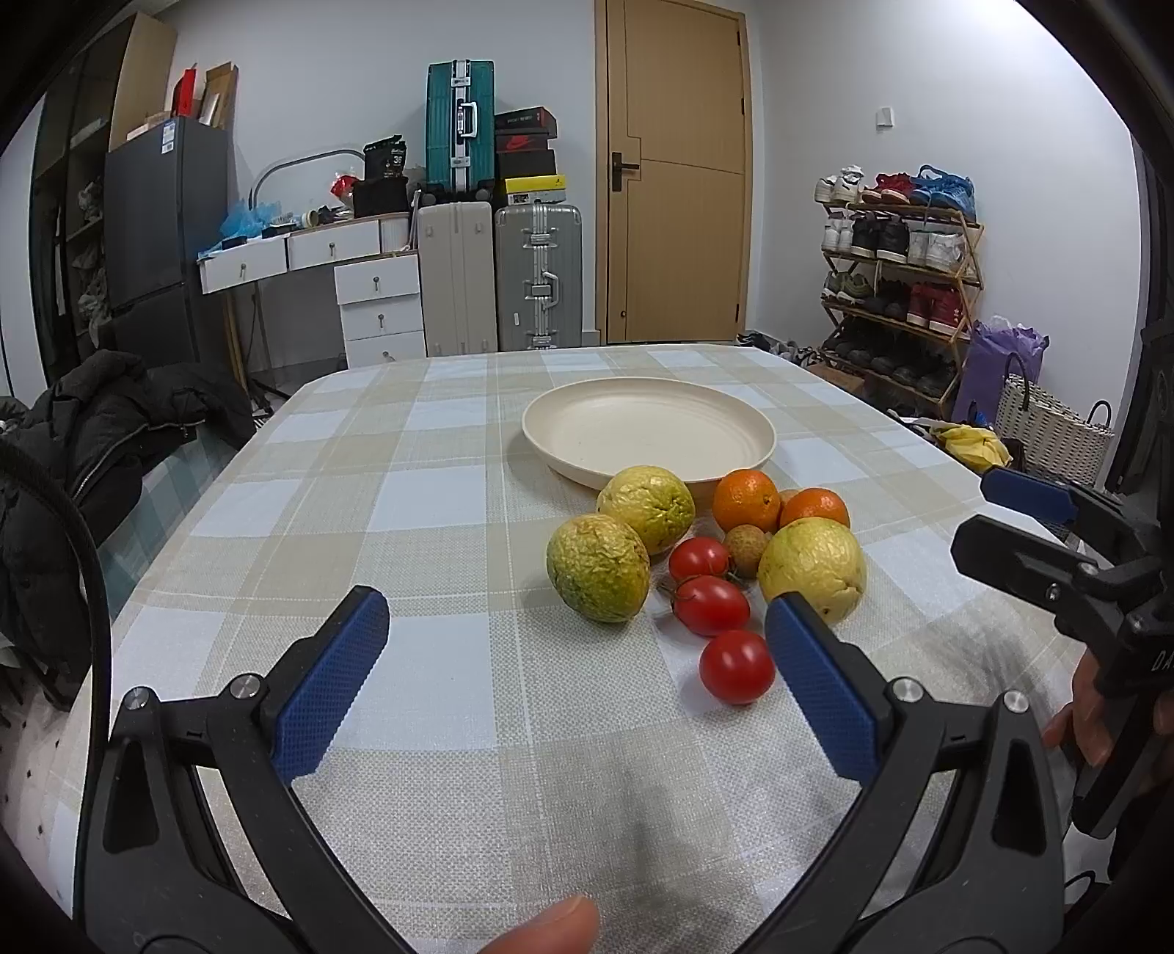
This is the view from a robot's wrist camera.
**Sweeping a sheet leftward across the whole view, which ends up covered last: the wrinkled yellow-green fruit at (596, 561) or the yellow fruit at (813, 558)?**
the wrinkled yellow-green fruit

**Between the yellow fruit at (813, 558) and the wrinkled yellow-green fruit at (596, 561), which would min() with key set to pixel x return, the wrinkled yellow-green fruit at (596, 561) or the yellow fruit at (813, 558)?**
the wrinkled yellow-green fruit

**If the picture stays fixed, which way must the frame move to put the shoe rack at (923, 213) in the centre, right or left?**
right

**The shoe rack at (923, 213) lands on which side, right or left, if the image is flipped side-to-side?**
left

